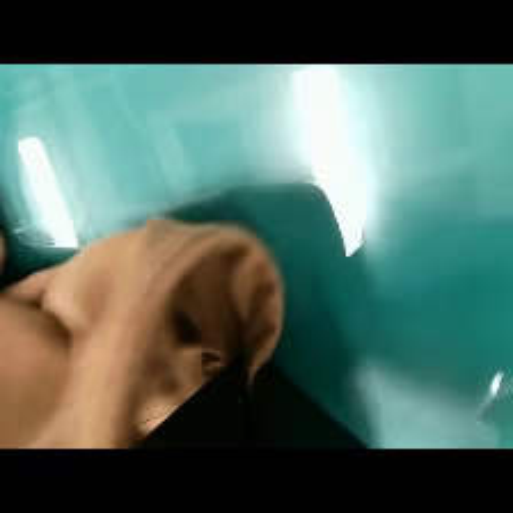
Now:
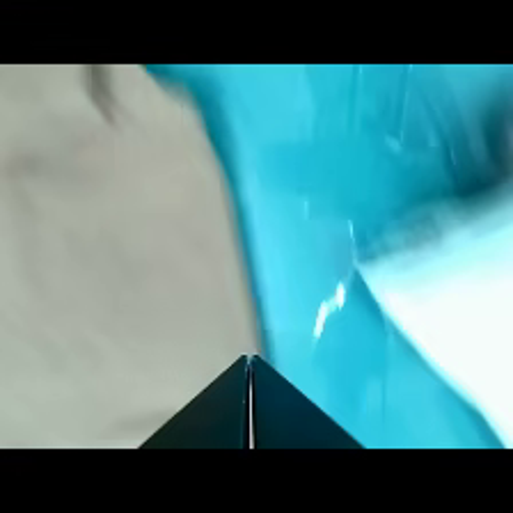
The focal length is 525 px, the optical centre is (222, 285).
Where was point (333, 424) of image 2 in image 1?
on the gripper
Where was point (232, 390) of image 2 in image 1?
on the gripper
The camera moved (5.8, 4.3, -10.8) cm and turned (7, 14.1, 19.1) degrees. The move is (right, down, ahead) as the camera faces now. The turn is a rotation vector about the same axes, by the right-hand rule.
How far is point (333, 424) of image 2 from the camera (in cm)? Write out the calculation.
Match in image 1: it moves with the camera, so can't triangulate
Depth by eye: about 11.6 cm
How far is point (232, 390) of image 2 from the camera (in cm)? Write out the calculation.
Match in image 1: it moves with the camera, so can't triangulate
Depth by eye: about 13.7 cm
